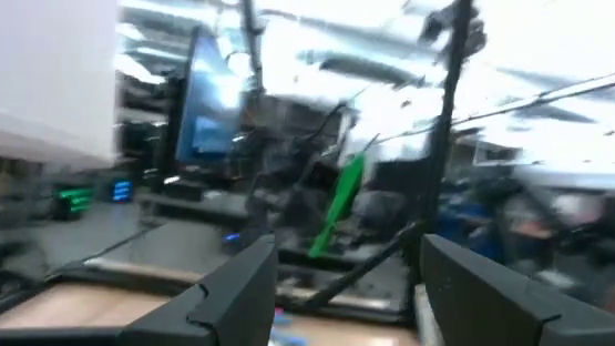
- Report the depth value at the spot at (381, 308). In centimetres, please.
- Around 83.1 cm.
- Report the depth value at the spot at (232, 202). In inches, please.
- That's 47.9 in.
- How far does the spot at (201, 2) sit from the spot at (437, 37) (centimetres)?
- Close to 296.3 cm.
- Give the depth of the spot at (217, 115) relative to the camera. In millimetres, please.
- The spot at (217, 115) sits about 1404 mm away.
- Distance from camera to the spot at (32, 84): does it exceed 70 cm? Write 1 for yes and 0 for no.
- 0
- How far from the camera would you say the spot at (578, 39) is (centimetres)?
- 429.6 cm from the camera.
